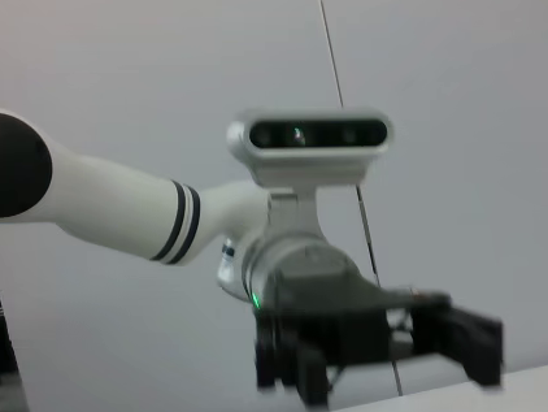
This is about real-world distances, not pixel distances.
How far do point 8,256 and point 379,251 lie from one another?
15.25 inches

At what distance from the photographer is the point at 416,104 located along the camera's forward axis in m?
0.818

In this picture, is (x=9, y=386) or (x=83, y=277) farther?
(x=9, y=386)

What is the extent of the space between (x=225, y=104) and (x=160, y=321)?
23.9 cm

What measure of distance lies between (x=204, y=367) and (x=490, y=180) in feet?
1.195

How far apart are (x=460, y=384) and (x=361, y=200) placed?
226 mm

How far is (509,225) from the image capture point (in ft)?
2.723

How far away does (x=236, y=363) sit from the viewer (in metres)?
0.842

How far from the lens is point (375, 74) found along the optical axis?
32.07 inches

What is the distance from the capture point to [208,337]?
2.754ft

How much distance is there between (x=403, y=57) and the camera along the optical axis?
81.3 cm

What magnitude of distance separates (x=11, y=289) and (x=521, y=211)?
54.3cm

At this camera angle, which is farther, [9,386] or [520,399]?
[9,386]

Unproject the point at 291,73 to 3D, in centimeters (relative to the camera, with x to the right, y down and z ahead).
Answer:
(1.8, -13.5, 81.4)

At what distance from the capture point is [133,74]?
0.815 metres

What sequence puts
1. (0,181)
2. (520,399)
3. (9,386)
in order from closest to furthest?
(0,181) < (520,399) < (9,386)

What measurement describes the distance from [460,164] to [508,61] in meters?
0.115

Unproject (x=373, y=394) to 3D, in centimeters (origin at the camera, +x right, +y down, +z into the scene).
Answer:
(10.8, 20.6, 84.6)

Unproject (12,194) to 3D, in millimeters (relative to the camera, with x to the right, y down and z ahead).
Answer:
(-143, -6, 444)

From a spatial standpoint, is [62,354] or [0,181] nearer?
[0,181]

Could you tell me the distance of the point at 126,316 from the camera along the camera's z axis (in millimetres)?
838

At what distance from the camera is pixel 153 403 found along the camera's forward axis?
84.7 centimetres

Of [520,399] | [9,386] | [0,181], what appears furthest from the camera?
[9,386]
